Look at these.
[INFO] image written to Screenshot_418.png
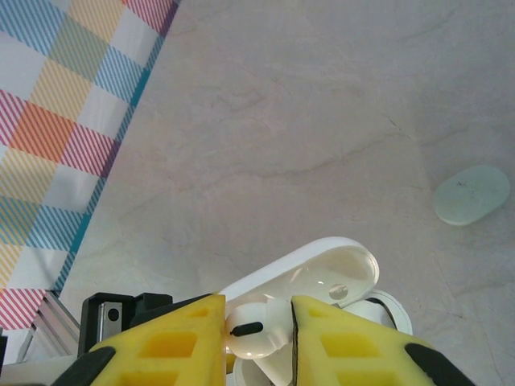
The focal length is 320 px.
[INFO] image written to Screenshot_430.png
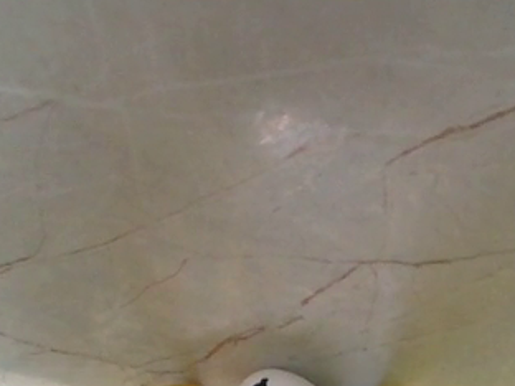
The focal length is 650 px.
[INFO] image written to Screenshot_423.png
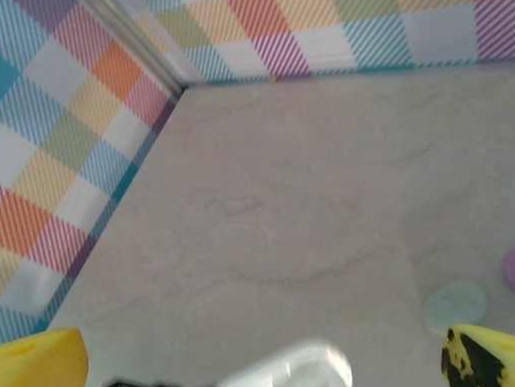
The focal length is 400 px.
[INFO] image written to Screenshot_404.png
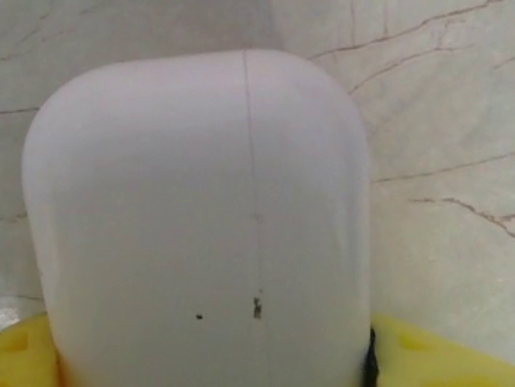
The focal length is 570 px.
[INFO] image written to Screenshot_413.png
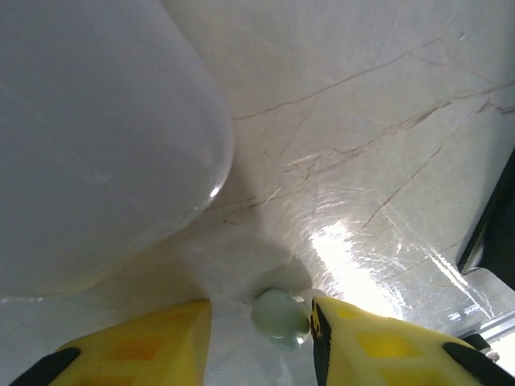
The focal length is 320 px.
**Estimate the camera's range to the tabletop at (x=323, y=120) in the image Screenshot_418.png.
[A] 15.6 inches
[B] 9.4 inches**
[A] 15.6 inches

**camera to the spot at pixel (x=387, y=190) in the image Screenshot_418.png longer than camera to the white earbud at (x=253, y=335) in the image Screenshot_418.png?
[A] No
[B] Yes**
[B] Yes

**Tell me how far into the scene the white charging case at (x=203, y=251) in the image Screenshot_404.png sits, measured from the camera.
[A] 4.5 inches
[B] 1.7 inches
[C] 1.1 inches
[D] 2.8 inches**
[D] 2.8 inches

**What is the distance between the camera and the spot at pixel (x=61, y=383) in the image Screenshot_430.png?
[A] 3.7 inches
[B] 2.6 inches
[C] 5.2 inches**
[A] 3.7 inches

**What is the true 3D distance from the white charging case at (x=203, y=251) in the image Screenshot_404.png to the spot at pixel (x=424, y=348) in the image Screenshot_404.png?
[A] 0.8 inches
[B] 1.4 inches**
[B] 1.4 inches

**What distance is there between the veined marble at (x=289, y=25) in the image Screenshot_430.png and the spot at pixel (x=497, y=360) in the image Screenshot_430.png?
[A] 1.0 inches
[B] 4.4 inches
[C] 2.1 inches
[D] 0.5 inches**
[C] 2.1 inches

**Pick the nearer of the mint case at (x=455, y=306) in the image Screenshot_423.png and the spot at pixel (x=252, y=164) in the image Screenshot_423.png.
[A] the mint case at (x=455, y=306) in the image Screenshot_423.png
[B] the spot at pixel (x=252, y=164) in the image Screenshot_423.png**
[A] the mint case at (x=455, y=306) in the image Screenshot_423.png

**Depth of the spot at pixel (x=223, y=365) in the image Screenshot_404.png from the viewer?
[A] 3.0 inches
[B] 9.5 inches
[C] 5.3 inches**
[A] 3.0 inches

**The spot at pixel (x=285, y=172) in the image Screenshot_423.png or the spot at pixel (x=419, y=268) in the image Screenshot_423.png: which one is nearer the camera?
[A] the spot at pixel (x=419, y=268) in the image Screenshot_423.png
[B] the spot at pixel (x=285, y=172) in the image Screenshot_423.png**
[A] the spot at pixel (x=419, y=268) in the image Screenshot_423.png

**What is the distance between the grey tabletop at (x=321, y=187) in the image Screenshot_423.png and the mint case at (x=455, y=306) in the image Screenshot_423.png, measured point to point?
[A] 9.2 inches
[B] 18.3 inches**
[A] 9.2 inches

